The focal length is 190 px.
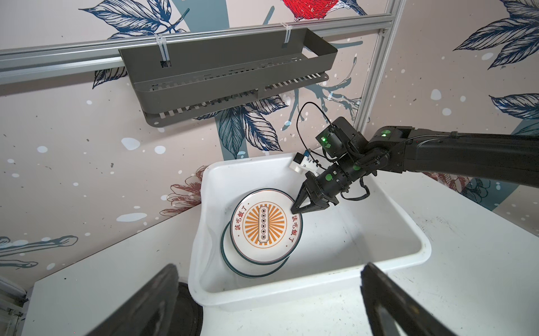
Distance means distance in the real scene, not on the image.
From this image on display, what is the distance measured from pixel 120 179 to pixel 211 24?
1.294 feet

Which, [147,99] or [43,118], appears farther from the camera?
[43,118]

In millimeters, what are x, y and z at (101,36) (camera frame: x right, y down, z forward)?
(-287, -205, 326)

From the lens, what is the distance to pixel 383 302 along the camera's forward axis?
0.076 metres

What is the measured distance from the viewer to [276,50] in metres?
0.461

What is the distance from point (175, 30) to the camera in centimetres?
38.0

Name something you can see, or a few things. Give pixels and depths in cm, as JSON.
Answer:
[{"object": "black-rimmed plate", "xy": [247, 269], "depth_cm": 43.4}]

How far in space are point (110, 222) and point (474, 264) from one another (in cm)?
90.0

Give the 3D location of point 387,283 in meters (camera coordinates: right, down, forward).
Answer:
(0.048, 0.045, 0.077)

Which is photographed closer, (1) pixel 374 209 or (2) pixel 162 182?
(1) pixel 374 209

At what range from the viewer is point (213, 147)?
0.555 metres

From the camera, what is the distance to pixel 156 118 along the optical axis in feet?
0.996

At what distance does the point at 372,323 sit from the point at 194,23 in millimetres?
495

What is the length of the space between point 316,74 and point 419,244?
382 mm

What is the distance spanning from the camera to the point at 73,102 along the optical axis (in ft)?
1.134

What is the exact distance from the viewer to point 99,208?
1.496 feet

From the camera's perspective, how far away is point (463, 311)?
0.383 metres

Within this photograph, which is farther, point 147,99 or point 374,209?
point 374,209
